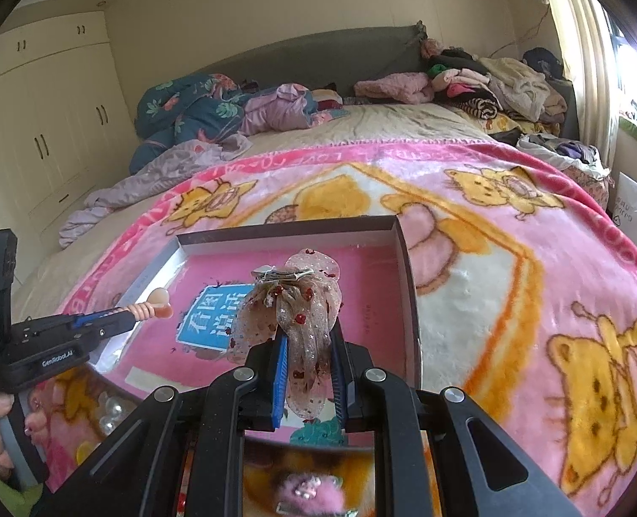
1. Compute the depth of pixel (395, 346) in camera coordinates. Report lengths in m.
Pixel (395, 346) is at a depth of 0.187 meters.
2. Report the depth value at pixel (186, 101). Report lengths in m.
Pixel (186, 101) lies at roughly 1.029 meters from the camera.
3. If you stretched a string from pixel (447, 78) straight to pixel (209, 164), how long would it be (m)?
Measured point to point, pixel (447, 78) and pixel (209, 164) are 1.328 meters apart.
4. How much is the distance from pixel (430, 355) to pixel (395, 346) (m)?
Pixel (430, 355) and pixel (395, 346) sit about 0.029 meters from each other.
